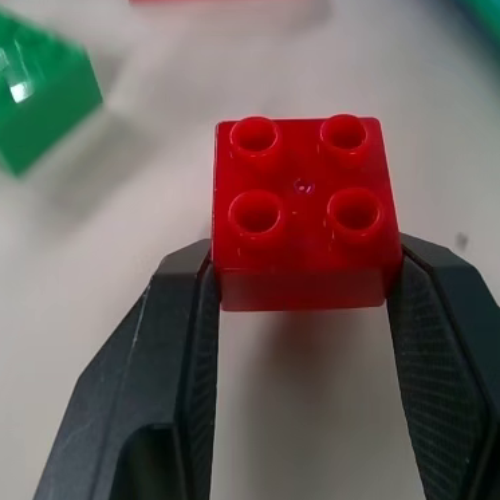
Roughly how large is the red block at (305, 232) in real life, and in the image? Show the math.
Physical size ≈ 3.4 cm
Edge pixels: (304, 120), (307, 309)
Apparent size = √((307 - 304)² + (309 - 120)²) = 189 px
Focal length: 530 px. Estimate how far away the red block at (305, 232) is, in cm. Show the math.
Distance = focal length · physical size / apparent size = 530 · 3.4 / 189 = 9.5 cm
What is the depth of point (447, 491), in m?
0.066
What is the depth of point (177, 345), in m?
0.066
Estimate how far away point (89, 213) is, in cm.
12.8
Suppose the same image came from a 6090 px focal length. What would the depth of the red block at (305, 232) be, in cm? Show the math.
Distance = focal length · physical size / apparent size = 6090 · 3.4 / 189 = 109.6 cm
